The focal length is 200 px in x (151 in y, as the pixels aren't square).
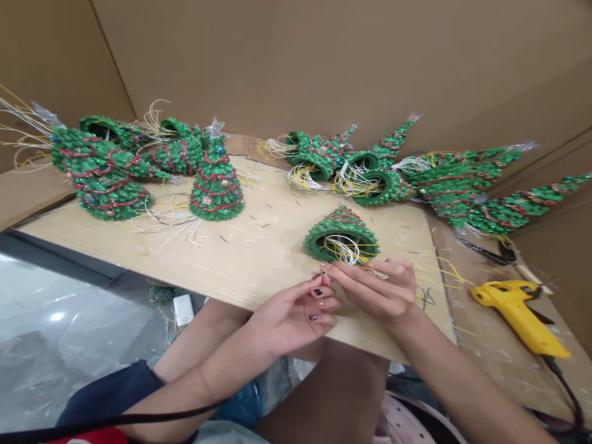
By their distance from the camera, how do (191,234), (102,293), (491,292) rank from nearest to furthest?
(191,234) < (491,292) < (102,293)

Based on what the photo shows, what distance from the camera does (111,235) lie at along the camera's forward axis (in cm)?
25.9

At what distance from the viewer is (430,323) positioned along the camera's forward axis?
0.264 m

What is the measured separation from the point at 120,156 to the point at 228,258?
31.3 cm

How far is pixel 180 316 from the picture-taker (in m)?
0.754

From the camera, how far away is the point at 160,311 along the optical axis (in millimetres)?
768

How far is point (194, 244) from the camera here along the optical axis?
276 millimetres

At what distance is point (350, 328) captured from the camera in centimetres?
27.2

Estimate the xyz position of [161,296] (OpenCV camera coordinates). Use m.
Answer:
(-0.570, 0.422, 0.740)

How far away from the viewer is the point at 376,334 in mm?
271

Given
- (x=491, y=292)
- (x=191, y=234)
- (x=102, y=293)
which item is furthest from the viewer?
(x=102, y=293)

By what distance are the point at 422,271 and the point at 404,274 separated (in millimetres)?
211

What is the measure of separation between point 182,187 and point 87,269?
31.98 inches

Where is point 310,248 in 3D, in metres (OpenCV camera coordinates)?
(0.019, 0.055, 0.315)

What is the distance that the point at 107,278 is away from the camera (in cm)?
75.6

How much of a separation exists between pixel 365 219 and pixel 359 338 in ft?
0.933

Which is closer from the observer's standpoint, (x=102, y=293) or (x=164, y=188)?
(x=164, y=188)

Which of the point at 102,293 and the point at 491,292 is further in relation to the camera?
the point at 102,293

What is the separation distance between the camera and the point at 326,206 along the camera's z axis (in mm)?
446

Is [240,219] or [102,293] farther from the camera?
[102,293]

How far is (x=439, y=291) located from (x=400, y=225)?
0.174 meters

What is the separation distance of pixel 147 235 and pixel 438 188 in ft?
1.860

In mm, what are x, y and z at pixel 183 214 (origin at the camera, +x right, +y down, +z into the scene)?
(-202, -19, 319)
